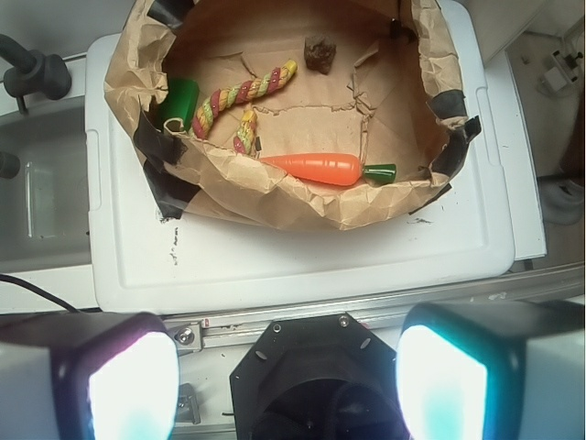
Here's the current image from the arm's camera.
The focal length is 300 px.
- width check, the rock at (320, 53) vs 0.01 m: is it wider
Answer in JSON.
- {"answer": true}
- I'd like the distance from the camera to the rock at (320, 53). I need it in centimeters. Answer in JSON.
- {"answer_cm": 29.0}
